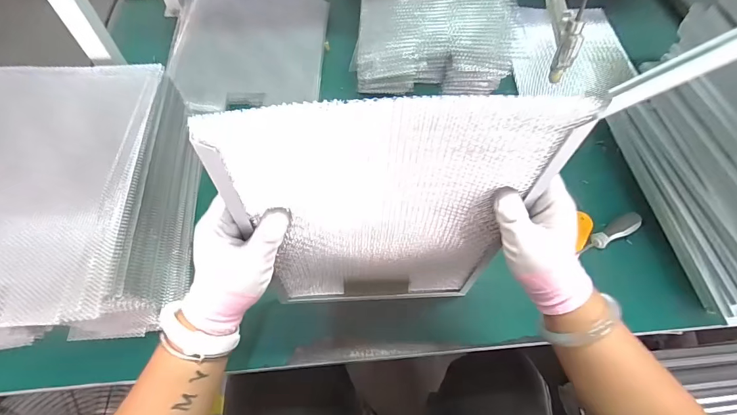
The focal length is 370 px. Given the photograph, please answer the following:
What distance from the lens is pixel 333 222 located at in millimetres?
338

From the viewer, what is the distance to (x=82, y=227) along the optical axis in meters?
0.384

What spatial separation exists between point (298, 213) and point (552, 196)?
8.31 inches

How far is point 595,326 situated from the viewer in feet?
1.088

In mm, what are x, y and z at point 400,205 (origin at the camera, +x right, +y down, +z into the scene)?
(29, -2, 331)

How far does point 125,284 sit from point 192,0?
2.294 feet

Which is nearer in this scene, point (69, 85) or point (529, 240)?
point (529, 240)

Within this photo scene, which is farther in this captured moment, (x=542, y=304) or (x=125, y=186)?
(x=125, y=186)

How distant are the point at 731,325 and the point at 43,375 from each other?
89.3 centimetres

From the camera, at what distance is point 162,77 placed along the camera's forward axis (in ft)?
1.659

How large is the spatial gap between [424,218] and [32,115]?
49.5 centimetres

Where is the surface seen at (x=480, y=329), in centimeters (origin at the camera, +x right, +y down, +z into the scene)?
(19.1, 20.9, 62.7)

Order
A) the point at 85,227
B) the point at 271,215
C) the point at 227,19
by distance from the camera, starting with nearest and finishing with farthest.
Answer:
the point at 271,215
the point at 85,227
the point at 227,19

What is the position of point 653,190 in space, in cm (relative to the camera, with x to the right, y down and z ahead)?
(41.6, -2.5, 53.8)

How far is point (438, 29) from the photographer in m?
0.602

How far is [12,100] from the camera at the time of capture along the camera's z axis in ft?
1.483

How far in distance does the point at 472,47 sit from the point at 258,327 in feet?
1.725

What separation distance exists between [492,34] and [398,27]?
0.152 metres

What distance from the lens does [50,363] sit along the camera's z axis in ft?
1.716

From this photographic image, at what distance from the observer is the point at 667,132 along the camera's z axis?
499 mm

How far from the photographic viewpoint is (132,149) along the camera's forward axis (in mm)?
434

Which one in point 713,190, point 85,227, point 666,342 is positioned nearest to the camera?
point 85,227

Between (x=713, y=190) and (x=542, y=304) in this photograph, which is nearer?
(x=542, y=304)
